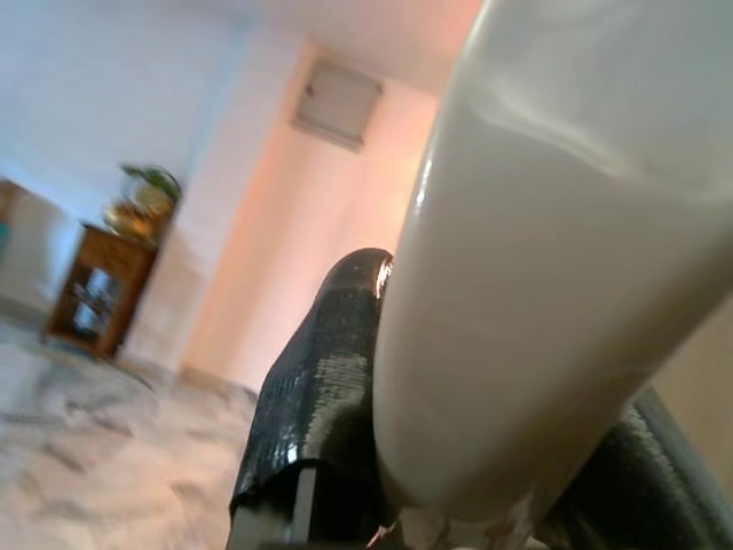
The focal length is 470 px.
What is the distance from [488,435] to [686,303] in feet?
0.10

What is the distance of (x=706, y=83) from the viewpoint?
5.3cm

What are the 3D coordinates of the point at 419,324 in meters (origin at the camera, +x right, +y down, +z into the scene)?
(0.007, 0.008, 0.066)

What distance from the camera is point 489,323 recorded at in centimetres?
6.3

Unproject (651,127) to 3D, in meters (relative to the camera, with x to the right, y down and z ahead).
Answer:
(0.033, -0.017, 0.054)

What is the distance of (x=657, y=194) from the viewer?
5.4 centimetres

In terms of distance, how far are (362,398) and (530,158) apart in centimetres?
3.9

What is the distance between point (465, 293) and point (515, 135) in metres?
0.02

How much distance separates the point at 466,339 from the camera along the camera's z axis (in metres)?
0.06

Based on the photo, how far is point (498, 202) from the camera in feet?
0.19

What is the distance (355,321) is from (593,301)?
3.4 cm

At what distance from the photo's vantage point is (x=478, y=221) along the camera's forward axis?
0.06m

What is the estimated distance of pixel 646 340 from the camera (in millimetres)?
60

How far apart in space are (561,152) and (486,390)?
33 millimetres

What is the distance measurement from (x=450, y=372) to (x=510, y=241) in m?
0.02

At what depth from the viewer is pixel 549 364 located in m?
0.06

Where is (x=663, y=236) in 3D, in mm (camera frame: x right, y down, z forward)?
(35, -4, 55)

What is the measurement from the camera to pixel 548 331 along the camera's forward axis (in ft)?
0.20
